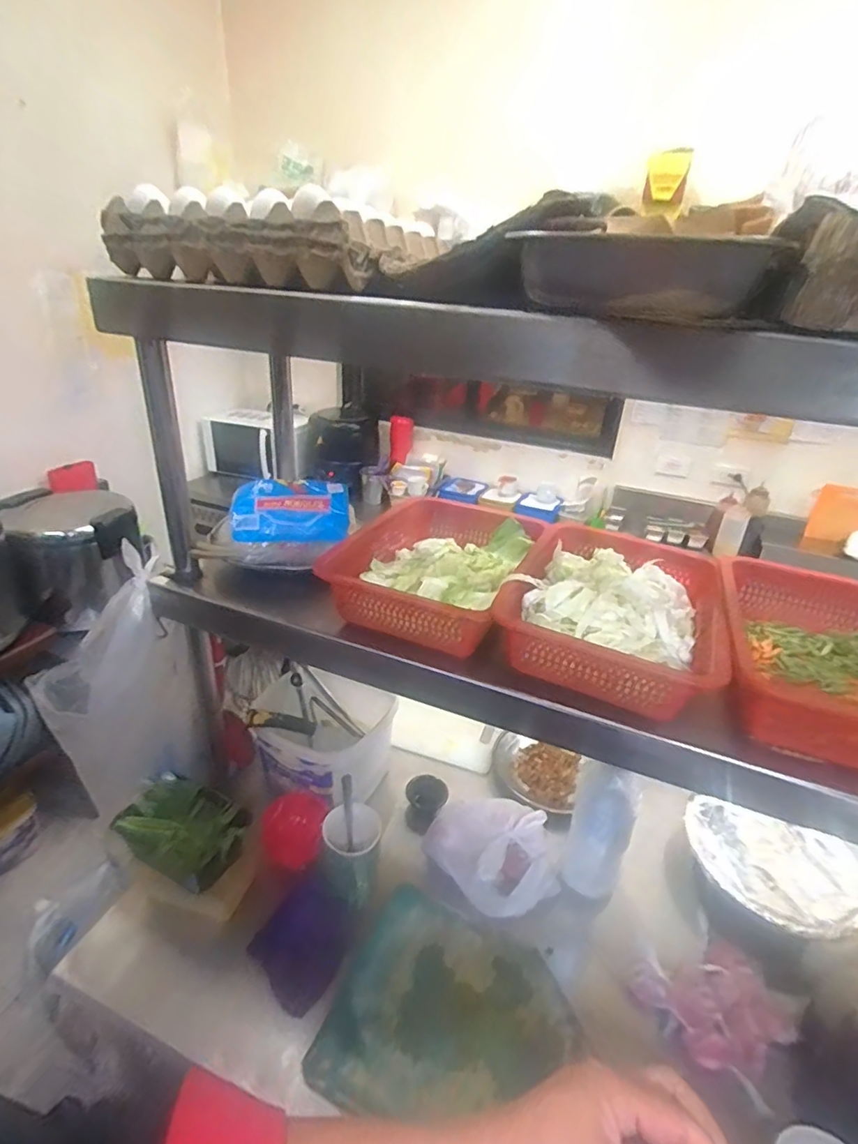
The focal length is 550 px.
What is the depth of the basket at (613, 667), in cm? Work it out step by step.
Endpoints: (492, 605), (731, 670)
Actual span: about 28.5 cm
Span in the image = sqrt((731 - 492)^2 + (670 - 605)^2) = 248 px
Distance = focal length * actual span / span in the image = 550 * 28.5 / 248 = 63.2 cm
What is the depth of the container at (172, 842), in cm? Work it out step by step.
Endpoints: (136, 799), (234, 862)
Actual span: about 17.2 cm
Span in the image = sqrt((234 - 136)^2 + (862 - 799)^2) = 117 px
Distance = focal length * actual span / span in the image = 550 * 17.2 / 117 = 80.9 cm
